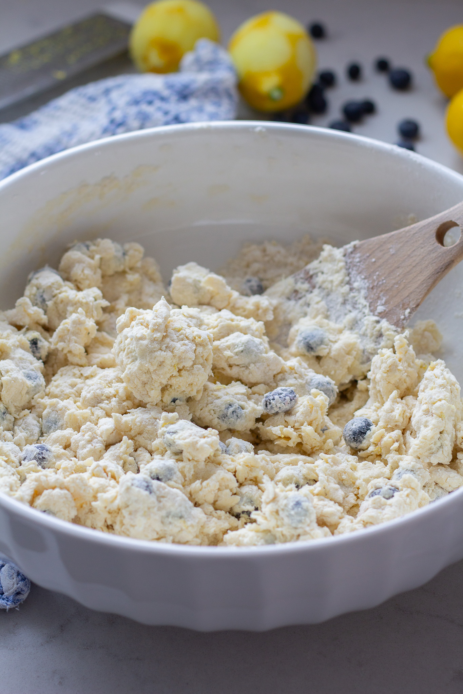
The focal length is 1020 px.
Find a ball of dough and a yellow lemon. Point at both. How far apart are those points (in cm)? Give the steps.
Ball of dough: at (164, 353), depth ≈ 45.2 cm
Yellow lemon: at (273, 60), depth ≈ 65.3 cm
Gap in the image plane ≈ 19.5 cm
Depth gap = 65.3 - 45.2 = 20.1 cm
Straight-line distance = sqrt(gap in the image plane^2 + depth gap^2) = sqrt(19.5^2 + 20.1^2) = 28.0 cm
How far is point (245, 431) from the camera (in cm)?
46.8
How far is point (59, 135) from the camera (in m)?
0.613
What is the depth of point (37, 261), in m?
0.527
